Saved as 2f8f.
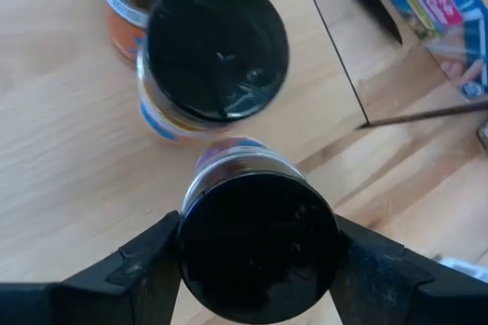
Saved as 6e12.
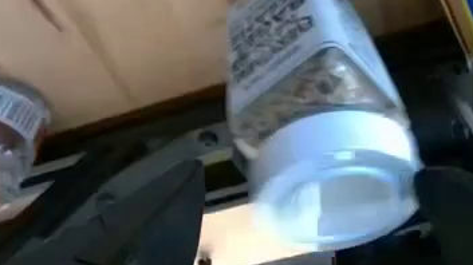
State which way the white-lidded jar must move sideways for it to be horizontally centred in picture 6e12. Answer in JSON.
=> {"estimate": "left"}
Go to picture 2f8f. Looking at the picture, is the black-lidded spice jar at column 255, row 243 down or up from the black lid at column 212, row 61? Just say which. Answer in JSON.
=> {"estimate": "down"}
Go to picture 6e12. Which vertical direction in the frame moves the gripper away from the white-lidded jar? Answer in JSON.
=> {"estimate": "down"}
